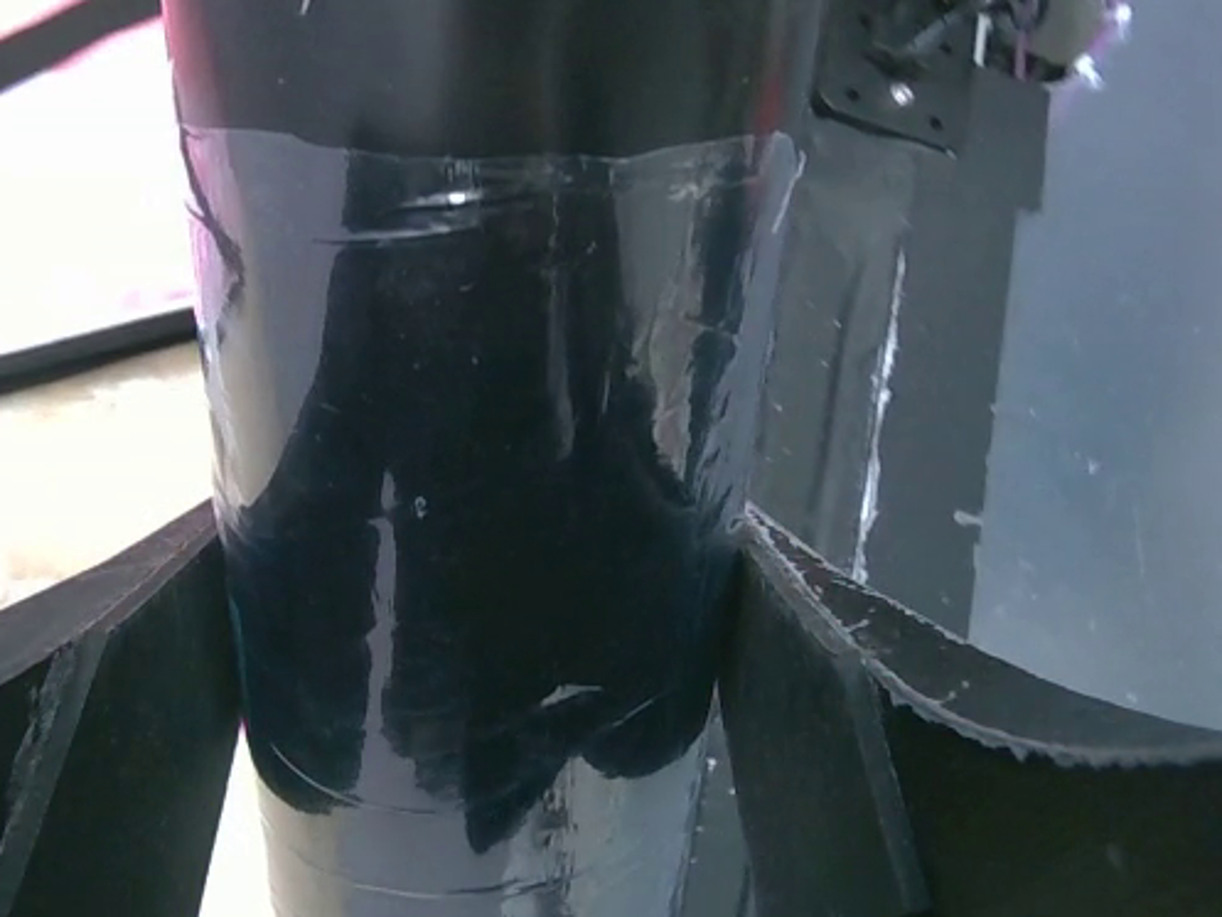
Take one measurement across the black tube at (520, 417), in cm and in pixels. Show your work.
True span ≈ 5.8 cm
Opposite edges: (213, 408), (754, 425)
Span in pixels = √((754 - 213)² + (425 - 408)²) = 541 px
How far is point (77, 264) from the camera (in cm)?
32.1
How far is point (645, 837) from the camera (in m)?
0.12
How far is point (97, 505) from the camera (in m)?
0.33
